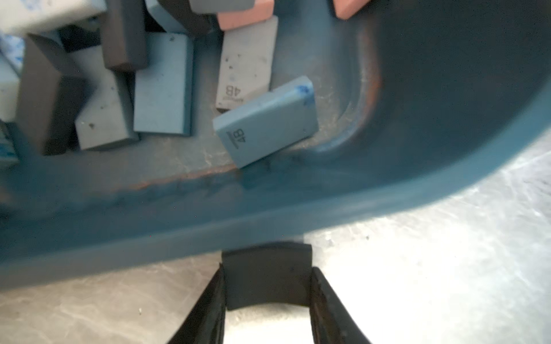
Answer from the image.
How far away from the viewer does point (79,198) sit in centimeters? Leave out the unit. 10.3
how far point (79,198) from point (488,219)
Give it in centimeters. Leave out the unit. 21.7
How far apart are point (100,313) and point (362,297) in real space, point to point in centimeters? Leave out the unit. 14.5
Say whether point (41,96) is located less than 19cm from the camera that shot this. yes
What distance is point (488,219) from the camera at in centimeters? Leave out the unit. 10.1
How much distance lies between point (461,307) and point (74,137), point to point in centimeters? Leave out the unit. 22.2
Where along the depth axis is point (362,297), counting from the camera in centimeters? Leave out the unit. 10.3
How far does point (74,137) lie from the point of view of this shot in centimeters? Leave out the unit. 10.3
